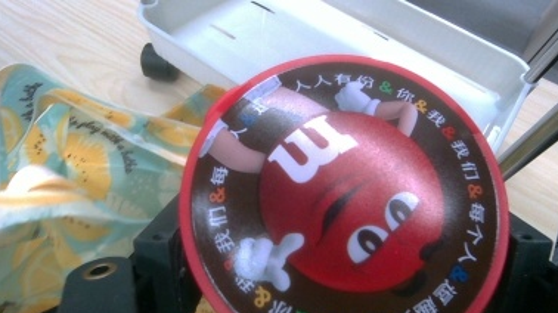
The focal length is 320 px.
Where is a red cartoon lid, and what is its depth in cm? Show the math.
Location: (343, 204)
Opposite edges: (180, 204), (505, 204)
Size in the image = 505 - 180 = 325 px
True size ~ 6.9 cm
Depth = focal length * true size / size in the image = 320 * 6.9 / 325 = 6.8 cm
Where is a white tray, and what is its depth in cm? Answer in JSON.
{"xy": [223, 39], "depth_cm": 32.9}
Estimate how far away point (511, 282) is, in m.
0.072
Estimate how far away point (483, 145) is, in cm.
7.2
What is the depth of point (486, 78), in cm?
32.0
